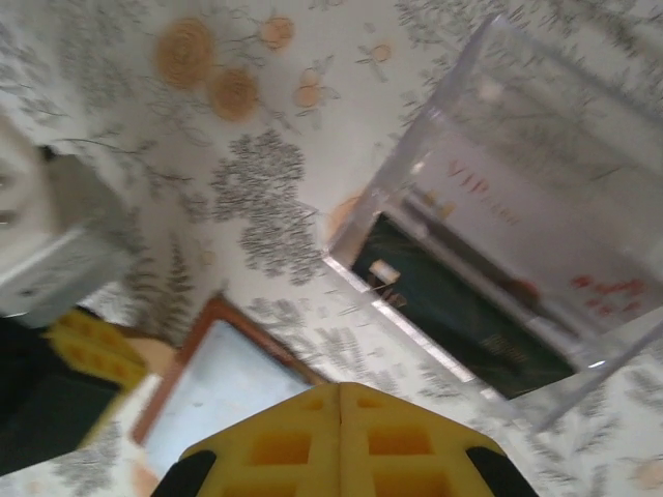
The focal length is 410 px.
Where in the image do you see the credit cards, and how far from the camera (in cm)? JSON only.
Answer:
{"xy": [471, 326], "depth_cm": 15.9}

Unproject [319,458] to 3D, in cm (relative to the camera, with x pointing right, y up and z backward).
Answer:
(-0.2, -3.2, -6.1)

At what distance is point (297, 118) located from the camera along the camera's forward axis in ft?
0.690

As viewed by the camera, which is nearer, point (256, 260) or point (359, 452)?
point (359, 452)

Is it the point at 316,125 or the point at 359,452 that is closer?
the point at 359,452

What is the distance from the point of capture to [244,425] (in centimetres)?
7.1

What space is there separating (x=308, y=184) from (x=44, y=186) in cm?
11.9

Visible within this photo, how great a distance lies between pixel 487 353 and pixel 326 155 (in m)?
0.119

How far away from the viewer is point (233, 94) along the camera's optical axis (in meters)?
0.220

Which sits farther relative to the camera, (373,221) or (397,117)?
(397,117)

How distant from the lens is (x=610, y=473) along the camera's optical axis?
6.94 inches

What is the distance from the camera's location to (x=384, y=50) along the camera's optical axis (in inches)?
7.77

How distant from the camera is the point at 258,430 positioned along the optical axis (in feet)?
0.230

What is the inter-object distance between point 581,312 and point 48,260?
0.565 ft

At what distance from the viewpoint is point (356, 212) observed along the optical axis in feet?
0.598

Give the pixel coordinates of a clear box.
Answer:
(410,191)

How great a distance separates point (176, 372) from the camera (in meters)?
0.228

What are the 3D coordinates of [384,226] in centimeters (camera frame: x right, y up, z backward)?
(1.9, 0.8, -15.6)

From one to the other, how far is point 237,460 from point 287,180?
167 mm
